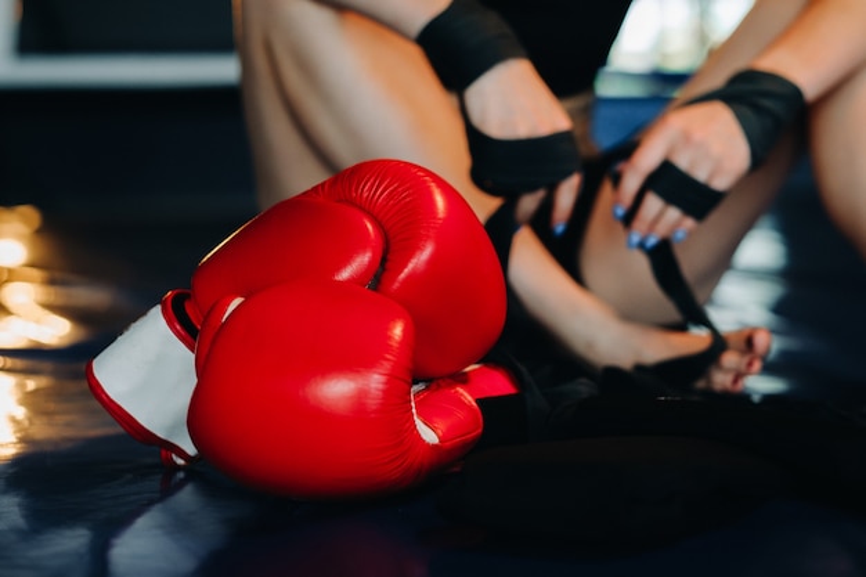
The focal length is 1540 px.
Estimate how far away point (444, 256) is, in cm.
104.5
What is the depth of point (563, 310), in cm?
133.6
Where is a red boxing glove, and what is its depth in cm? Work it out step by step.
Location: (320, 244)
Opposite edges: (87, 377), (477, 223)
Size in the image = √((477 - 87)² + (377 - 223)²) = 419 px
Actual size ≈ 29.0 cm
Depth = focal length · actual size / size in the image = 1540 · 29.0 / 419 = 106.6 cm
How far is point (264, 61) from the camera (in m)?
1.374
